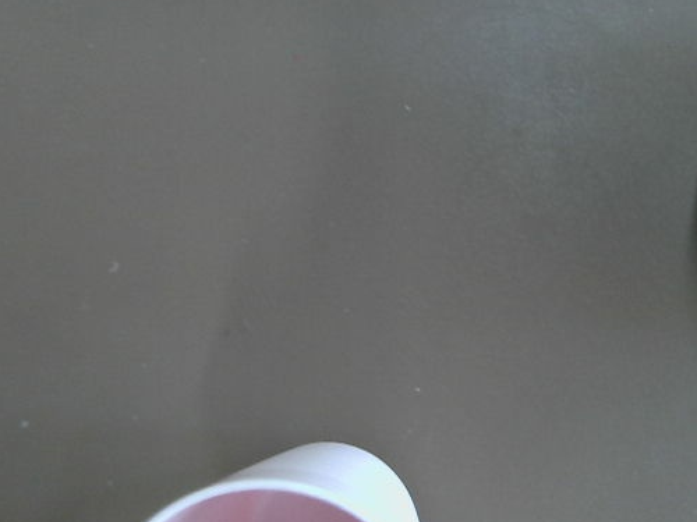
The distance between the lens and pixel column 127, row 306 is 24.4 cm.
In camera coordinates, pixel column 607, row 290 has a depth of 22.8 cm.
From the lens, pixel column 586, row 272 is about 23.0 cm away.
The real-world distance between pixel column 647, row 180 and pixel column 586, row 272 is approximately 4.1 cm.
